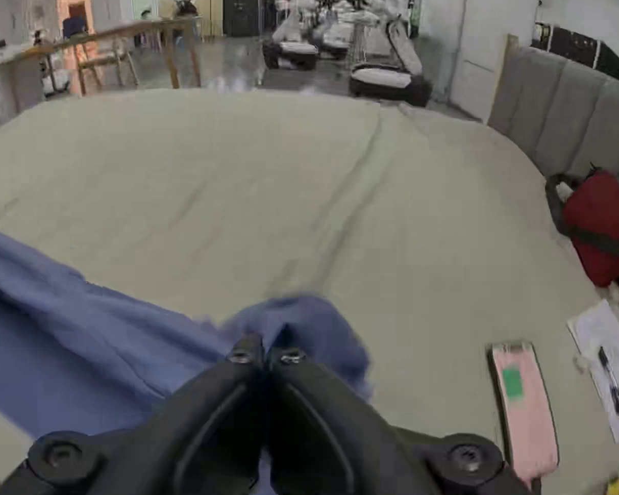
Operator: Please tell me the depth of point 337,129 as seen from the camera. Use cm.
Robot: 67.8 centimetres
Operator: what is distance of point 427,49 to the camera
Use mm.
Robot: 2818 millimetres
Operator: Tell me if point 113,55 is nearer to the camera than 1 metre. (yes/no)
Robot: no
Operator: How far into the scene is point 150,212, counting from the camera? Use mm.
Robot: 379 millimetres
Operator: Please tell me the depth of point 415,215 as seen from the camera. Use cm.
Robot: 44.9 centimetres
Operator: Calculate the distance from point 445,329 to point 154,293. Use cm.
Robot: 32.6 centimetres
